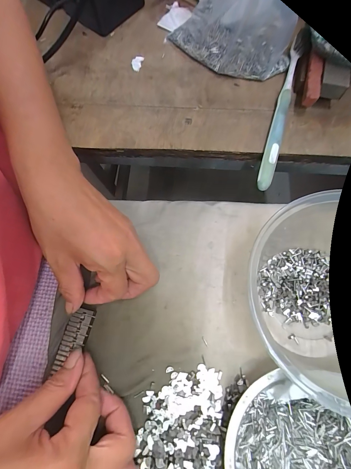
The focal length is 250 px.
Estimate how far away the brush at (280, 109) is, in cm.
24.1
